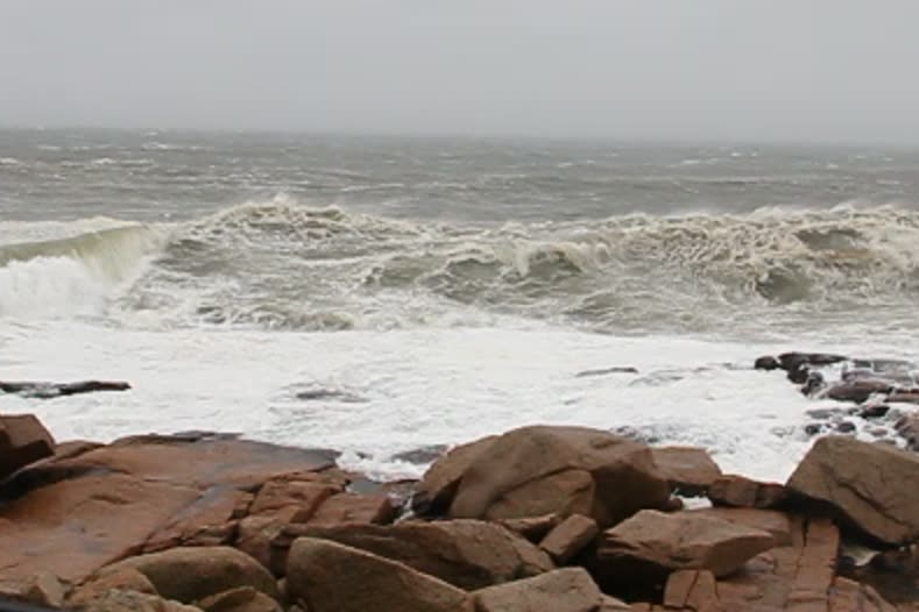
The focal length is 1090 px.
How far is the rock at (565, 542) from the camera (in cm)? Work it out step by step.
Edges: (550, 558), (593, 519)
True size ≈ 28.7 cm
Size in the image = √((593 - 550)² + (558 - 519)²) = 58 px
Distance from the camera = focal length · true size / size in the image = 1090 · 28.7 / 58 = 539.4 cm
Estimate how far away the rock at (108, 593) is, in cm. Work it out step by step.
Edges: (66, 598), (162, 608)
True size ≈ 39.9 cm
Size in the image = √((162 - 66)² + (608 - 598)²) = 97 px
Distance from the camera = focal length · true size / size in the image = 1090 · 39.9 / 97 = 448.4 cm
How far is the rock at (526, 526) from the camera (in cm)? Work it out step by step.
Edges: (498, 523), (563, 515)
True size ≈ 33.1 cm
Size in the image = √((563 - 498)² + (523 - 515)²) = 65 px
Distance from the camera = focal length · true size / size in the image = 1090 · 33.1 / 65 = 555.1 cm
